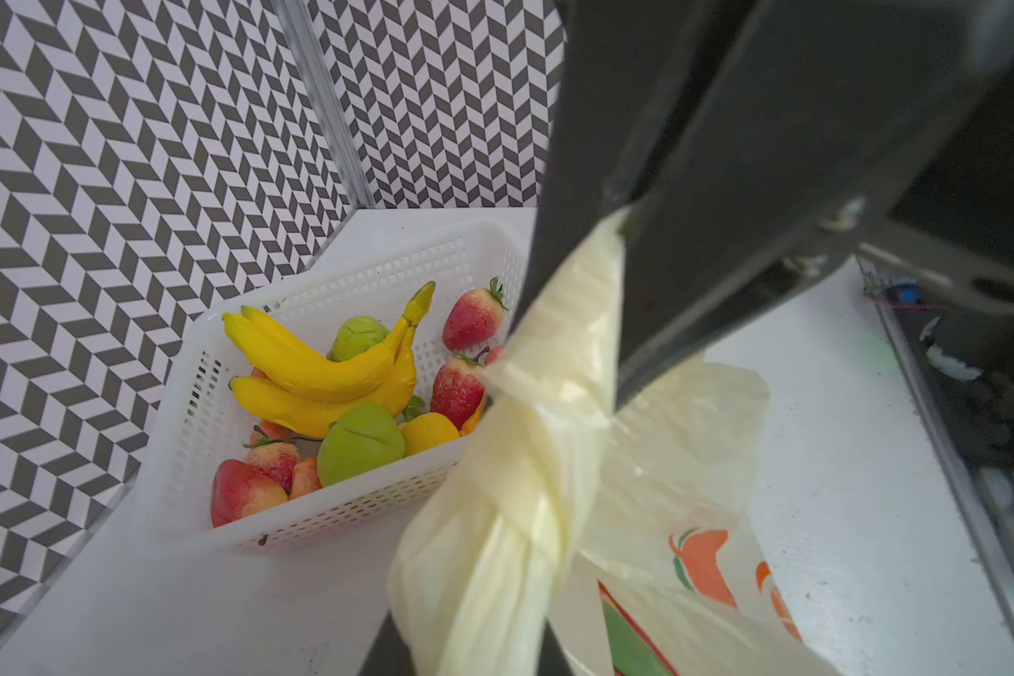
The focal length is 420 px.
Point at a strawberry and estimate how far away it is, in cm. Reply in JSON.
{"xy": [476, 315], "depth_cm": 43.4}
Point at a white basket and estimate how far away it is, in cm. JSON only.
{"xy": [203, 426], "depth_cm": 37.5}
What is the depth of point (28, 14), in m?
0.368
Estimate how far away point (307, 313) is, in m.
0.462
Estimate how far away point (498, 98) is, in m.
0.614
